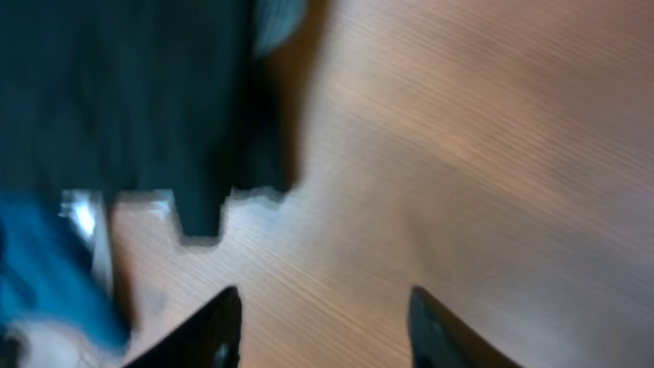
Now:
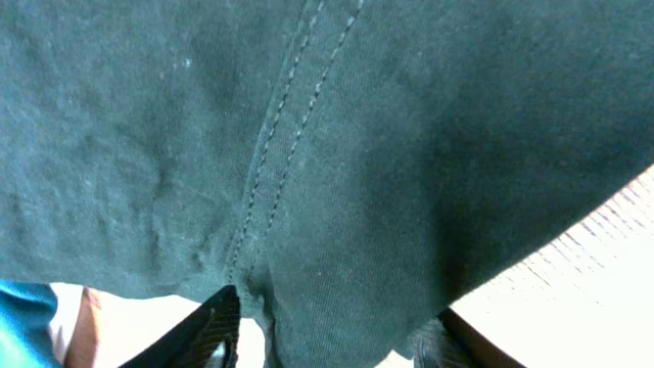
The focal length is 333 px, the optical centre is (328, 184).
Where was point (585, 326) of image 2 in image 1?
[380, 162]
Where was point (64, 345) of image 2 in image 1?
[109, 293]
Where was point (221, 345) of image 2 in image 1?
on the gripper
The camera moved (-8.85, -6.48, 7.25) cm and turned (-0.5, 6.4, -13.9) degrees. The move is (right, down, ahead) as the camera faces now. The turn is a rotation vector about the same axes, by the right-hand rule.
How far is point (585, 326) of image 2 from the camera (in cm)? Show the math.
In image 1: (380, 162)
Lens distortion: small
Without the rotation = (380, 162) rotated by (0.5, -6.4, 13.9) degrees = (347, 168)
Shift in x = 347 - 585 = -238 px
Pixels from centre = 347 - 328 = 19 px
Depth = (focal length · move right - pixels from centre · move ahead) / shift = (333 · (-8.85) - 19 · 7.25) / (-238) = (-2947.05 - 137.75) / (-238) = -3084.8 / (-238) = 13.0 cm
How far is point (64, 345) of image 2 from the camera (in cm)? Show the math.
In image 1: (109, 293)
Lens distortion: small
Without the rotation = (109, 293) rotated by (0.5, -6.4, 13.9) degrees = (30, 234)
Shift in y = 234 - 345 = -111 px
Pixels from centre = 234 - 184 = 50 px
Depth = (focal length · move down - pixels from centre · move ahead) / shift = (333 · (-6.48) - 50 · 7.25) / (-111) = (-2157.84 - 362.5) / (-111) = -2520.34 / (-111) = 22.7 cm
